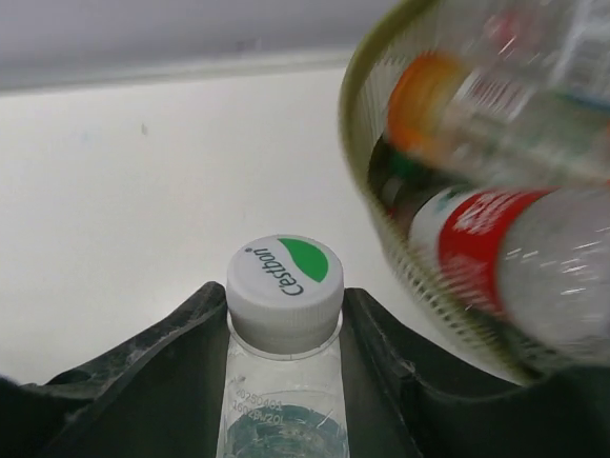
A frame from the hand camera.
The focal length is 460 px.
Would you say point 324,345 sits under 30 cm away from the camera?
Yes
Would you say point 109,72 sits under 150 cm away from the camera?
Yes
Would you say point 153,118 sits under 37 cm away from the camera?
No
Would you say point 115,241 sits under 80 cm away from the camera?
Yes
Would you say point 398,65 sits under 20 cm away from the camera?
No
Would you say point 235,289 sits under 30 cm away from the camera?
Yes
